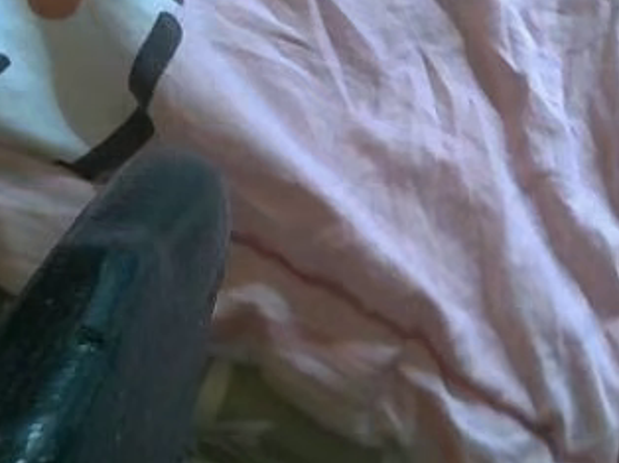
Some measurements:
less depth (the spot at pixel [359, 127] vs the spot at pixel [87, 282]): the spot at pixel [87, 282]
the spot at pixel [574, 132] to the spot at pixel [359, 127] dist: 8.3 cm
distance between the spot at pixel [310, 217] and the spot at pixel [211, 424]: 10.0 cm
